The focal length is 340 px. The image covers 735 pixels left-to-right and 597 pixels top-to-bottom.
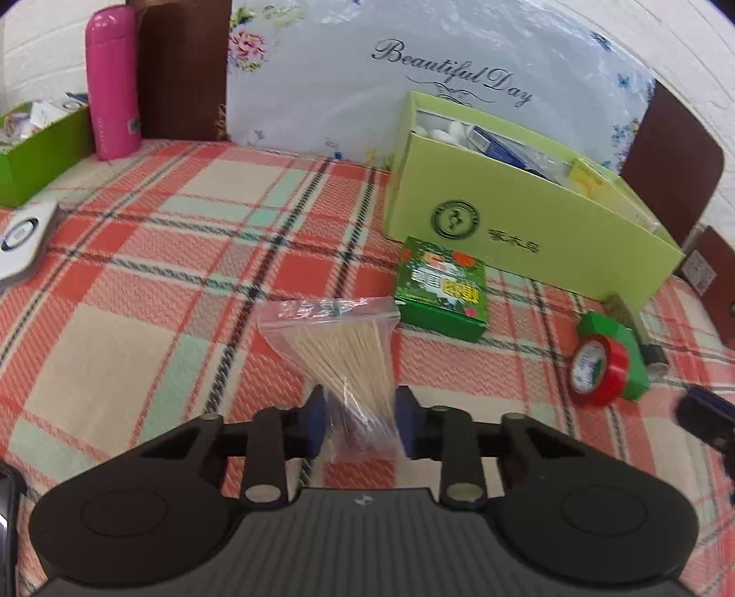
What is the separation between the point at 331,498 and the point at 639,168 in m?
0.497

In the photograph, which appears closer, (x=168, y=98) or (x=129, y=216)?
(x=129, y=216)

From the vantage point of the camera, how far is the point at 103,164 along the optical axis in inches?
11.12

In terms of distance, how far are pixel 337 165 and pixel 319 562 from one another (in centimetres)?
35.4

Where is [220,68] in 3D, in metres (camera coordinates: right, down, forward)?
(-0.159, -0.271, 0.286)

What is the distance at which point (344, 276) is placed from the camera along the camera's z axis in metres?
0.224

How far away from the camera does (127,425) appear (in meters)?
0.130

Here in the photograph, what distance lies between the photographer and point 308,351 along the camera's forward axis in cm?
16.1

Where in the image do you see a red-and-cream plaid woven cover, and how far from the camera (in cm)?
(152, 256), 20.1 cm

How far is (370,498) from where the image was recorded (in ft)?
0.201

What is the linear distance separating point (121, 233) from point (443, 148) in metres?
0.242

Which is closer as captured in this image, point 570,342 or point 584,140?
point 570,342

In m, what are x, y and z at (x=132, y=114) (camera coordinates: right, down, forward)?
(-0.277, -0.237, 0.290)

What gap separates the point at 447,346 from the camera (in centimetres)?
20.2

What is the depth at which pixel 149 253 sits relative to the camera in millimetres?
203

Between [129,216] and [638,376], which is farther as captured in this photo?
[129,216]

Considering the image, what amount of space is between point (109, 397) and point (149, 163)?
10.71 inches

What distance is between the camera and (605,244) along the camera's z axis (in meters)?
0.224
